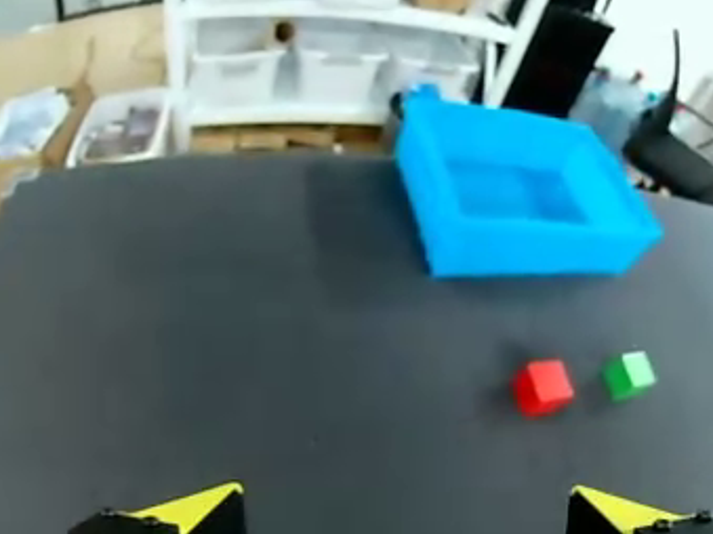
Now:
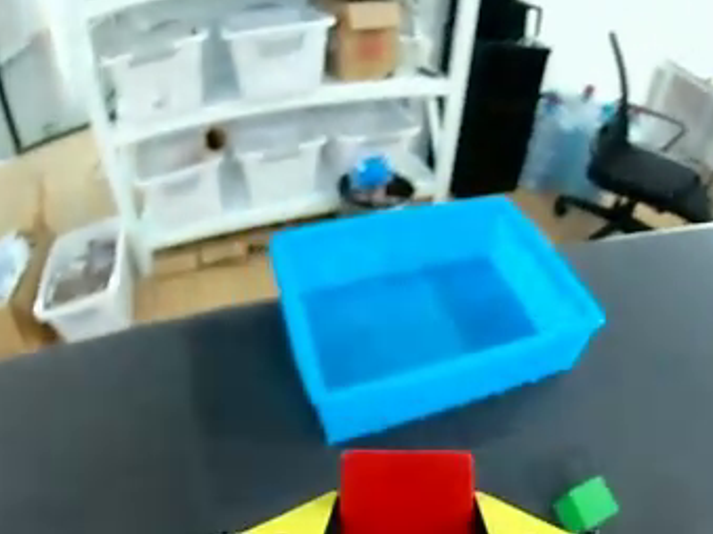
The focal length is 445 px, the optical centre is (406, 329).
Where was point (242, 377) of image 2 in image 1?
[352, 209]
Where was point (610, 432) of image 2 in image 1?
[644, 331]
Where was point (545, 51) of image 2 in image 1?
[609, 29]
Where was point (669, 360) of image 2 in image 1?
[691, 296]
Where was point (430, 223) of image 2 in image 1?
[527, 129]
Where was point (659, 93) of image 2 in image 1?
[702, 98]
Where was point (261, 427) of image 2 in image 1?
[369, 251]
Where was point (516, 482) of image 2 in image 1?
[573, 344]
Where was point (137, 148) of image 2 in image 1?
[201, 26]
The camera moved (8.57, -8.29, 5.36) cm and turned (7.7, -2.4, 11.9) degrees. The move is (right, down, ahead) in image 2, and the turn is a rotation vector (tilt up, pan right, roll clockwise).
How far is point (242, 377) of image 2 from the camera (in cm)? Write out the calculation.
In image 1: (352, 209)
Lens distortion: too large to triangulate
Depth by eye: about 34.3 cm
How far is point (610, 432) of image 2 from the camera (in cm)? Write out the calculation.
In image 1: (644, 331)
Lens distortion: too large to triangulate
Depth by eye: about 33.9 cm
